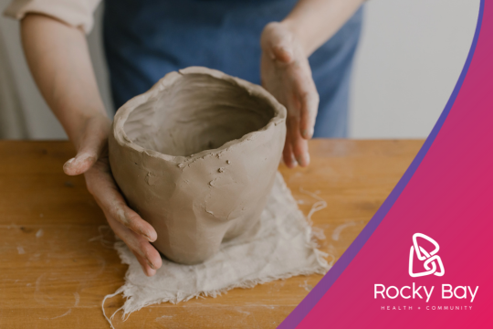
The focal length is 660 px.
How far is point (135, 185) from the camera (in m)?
0.702
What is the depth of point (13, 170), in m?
0.930
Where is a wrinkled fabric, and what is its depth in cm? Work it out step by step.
Location: (232, 259)
Endpoints: (106, 297), (310, 233)
Apparent size = √((310 - 106)² + (297 - 233)²) = 214 px
Actual size ≈ 25.4 cm
Distance = focal length · actual size / apparent size = 660 · 25.4 / 214 = 78.3 cm
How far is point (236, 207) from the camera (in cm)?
72.7
